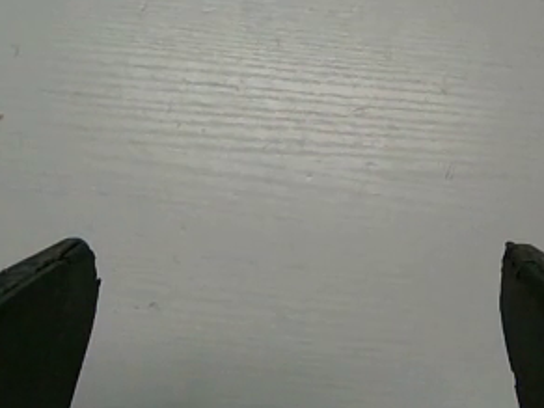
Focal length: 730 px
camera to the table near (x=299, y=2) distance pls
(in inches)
12.8 inches
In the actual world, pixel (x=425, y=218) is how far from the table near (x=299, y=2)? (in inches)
4.4 inches
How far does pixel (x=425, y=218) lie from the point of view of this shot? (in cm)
32.5 centimetres
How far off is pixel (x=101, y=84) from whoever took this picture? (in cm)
31.9 centimetres
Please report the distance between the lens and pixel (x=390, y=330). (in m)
0.321 metres
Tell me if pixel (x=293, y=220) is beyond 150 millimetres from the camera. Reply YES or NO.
YES
